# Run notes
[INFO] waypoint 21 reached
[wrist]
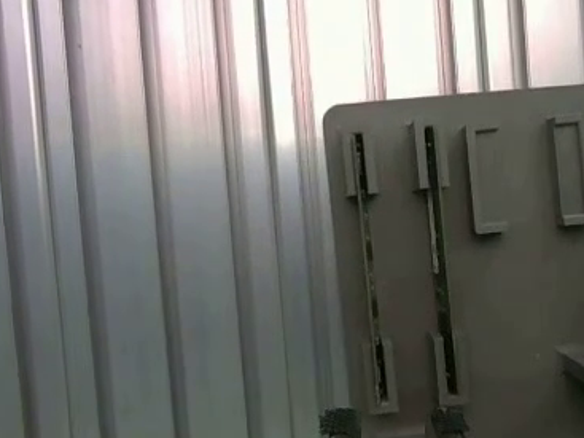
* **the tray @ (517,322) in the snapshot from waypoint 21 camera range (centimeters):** 32
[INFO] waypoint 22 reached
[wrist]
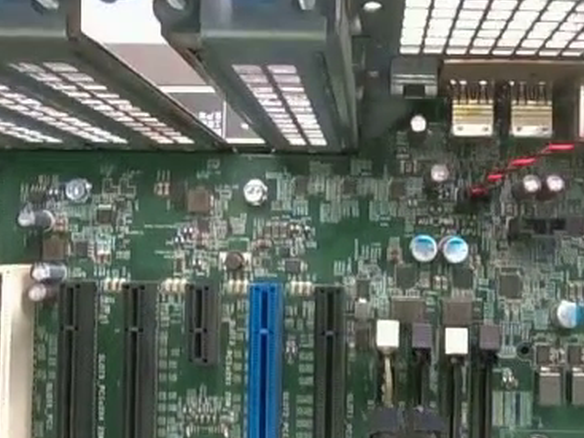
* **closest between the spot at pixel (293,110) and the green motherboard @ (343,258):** spot at pixel (293,110)
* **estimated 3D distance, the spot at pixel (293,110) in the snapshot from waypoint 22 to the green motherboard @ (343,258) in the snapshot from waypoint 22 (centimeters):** 7
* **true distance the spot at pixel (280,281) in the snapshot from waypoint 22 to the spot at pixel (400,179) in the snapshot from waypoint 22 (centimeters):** 5
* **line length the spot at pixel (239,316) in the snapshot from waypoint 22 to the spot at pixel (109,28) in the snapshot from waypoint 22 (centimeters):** 12
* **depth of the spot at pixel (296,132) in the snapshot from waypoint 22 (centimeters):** 18
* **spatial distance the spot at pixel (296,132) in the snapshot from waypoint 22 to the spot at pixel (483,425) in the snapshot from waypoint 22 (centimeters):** 11
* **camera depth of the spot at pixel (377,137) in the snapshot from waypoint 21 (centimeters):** 33
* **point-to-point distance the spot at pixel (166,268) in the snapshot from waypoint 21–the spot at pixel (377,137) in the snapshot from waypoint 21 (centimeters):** 13
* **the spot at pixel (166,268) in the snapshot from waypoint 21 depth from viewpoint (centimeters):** 35
